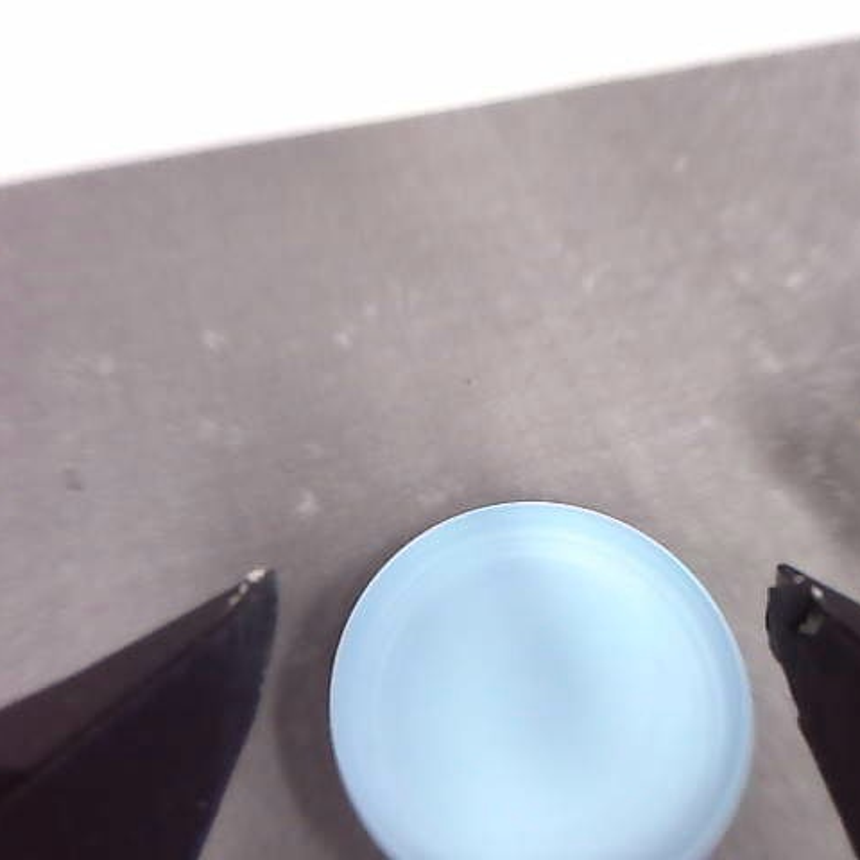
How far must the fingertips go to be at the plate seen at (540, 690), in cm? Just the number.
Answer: 30.6
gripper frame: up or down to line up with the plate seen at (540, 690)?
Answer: down
